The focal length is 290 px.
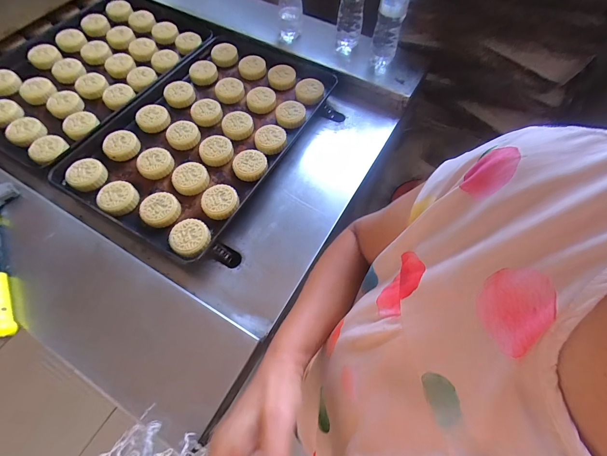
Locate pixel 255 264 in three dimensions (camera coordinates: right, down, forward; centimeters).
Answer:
(-9.5, 7.2, 56.7)

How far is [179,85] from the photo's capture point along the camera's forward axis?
722 mm

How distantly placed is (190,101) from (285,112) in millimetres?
250

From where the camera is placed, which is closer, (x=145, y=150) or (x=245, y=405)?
(x=245, y=405)

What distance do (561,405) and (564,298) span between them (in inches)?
2.28

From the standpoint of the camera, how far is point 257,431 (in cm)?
21.4

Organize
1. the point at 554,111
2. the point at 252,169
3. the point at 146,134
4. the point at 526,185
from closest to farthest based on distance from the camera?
the point at 526,185
the point at 252,169
the point at 146,134
the point at 554,111

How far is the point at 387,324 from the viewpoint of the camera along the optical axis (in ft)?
0.783

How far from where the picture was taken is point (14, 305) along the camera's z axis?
1.557 ft

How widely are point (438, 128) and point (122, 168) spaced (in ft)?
3.212

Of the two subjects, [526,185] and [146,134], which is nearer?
[526,185]

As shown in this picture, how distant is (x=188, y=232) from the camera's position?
21.29 inches

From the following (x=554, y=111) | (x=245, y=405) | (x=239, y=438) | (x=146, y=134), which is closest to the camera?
(x=239, y=438)

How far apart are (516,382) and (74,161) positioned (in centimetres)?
78.5

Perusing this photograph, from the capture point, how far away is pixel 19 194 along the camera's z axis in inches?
22.11

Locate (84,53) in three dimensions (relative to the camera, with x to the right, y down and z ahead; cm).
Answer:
(-58.6, -46.6, 77.3)

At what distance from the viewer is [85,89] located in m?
0.719

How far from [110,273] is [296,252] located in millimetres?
336

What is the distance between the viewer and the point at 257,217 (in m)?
0.618

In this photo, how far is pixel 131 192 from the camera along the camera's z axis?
0.592 metres

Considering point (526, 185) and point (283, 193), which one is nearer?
point (526, 185)

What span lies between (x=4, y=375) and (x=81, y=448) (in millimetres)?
468

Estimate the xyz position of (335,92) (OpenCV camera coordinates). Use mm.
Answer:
(87, -367, 779)
